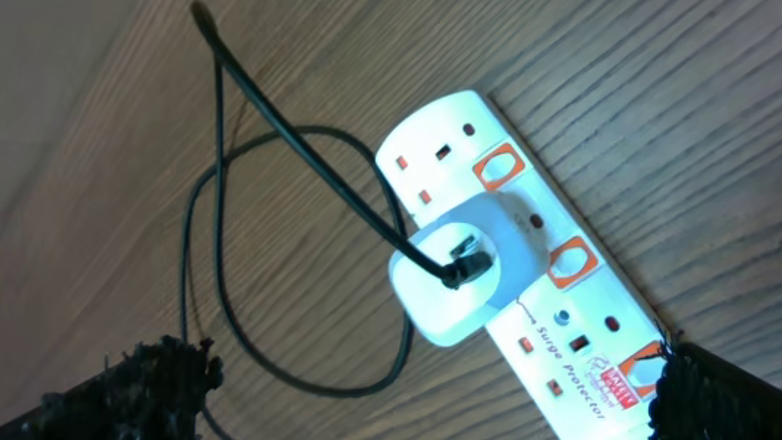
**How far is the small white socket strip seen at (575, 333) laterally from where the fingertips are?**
right 6.1 centimetres

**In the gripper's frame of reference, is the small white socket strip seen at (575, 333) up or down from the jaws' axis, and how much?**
down 7.2 centimetres

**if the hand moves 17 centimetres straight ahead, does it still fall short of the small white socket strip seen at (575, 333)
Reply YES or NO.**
NO

